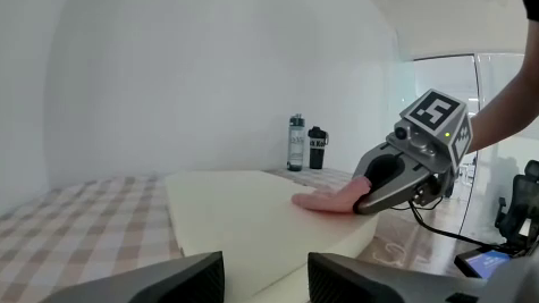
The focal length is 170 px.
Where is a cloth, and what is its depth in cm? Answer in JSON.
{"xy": [322, 200], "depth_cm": 20.8}
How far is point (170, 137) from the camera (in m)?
0.576
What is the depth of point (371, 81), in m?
1.244
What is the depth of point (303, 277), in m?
0.113
